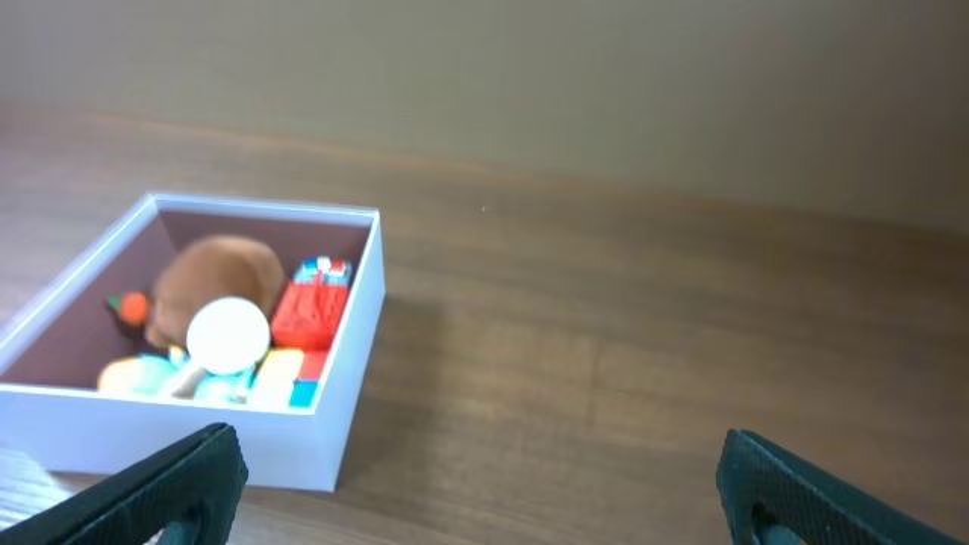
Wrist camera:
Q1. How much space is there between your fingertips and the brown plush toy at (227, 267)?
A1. 30.8 cm

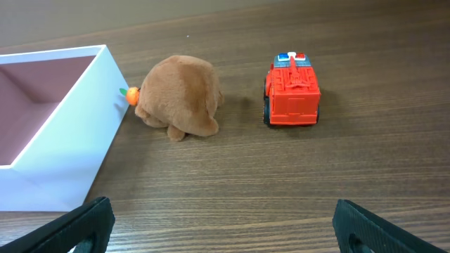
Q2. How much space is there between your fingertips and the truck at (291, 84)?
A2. 17.8 cm

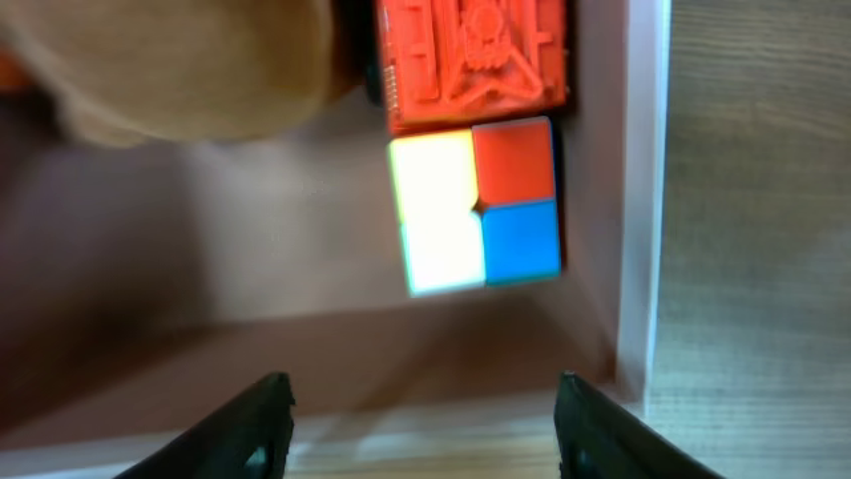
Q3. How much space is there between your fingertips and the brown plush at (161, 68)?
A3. 9.5 cm

